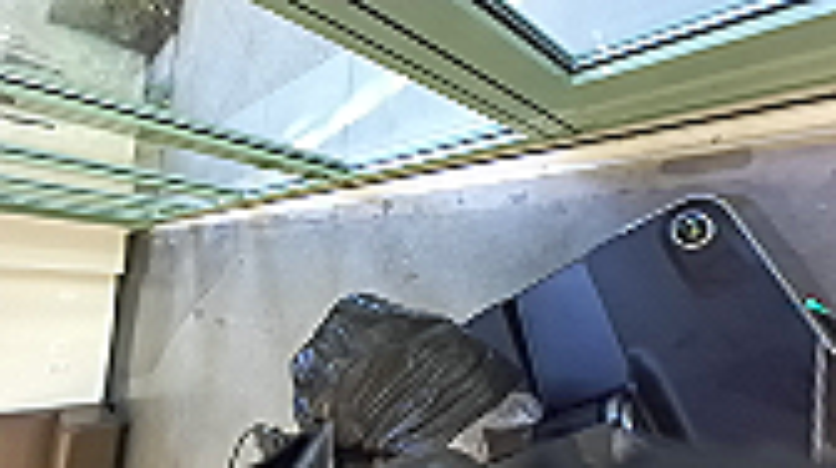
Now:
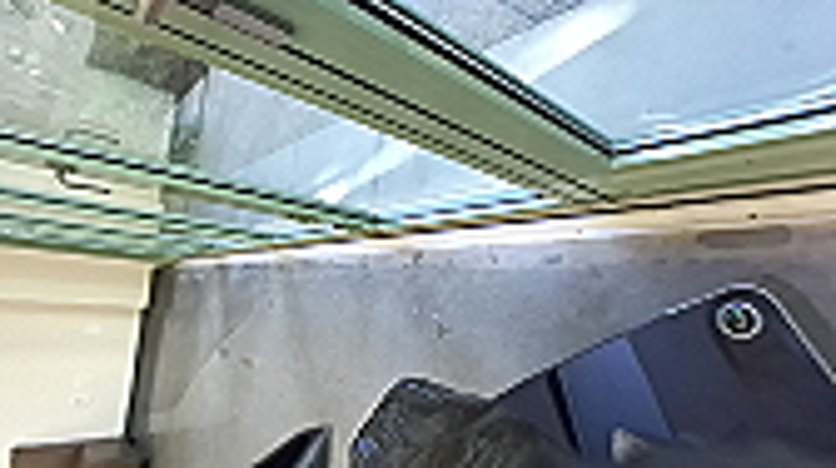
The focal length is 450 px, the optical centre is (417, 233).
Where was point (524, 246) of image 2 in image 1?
[491, 186]
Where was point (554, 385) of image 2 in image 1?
[510, 314]
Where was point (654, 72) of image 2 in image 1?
out of view
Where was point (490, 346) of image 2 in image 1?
[456, 288]
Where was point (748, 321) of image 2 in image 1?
[702, 230]
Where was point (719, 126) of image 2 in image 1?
[678, 29]
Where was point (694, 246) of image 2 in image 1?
[658, 174]
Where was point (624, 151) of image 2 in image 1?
[584, 67]
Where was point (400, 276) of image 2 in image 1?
[370, 225]
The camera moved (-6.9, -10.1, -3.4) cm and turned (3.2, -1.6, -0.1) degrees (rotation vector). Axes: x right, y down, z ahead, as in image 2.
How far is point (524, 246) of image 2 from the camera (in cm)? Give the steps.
Same point in image 1: (491, 186)
Lens distortion: small
With the camera's turn undone = (491, 186) rotated by (-3.2, 1.6, 0.1) degrees = (504, 211)
Shift in y = 211 − 246 = -35 px
Pixels from centre = 211 − 233 = -22 px
Depth = (focal length × move down − pixels from centre × move ahead) / shift = (450 × (-10.1) − (-22) × (-3.4)) / (-35) = (-4545 − 74.8) / (-35) = -4619.8 / (-35) = 132.0 cm
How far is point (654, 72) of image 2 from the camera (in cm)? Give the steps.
Same point in image 1: out of view, so can't triangulate
Depth by eye ≈ 112.9 cm
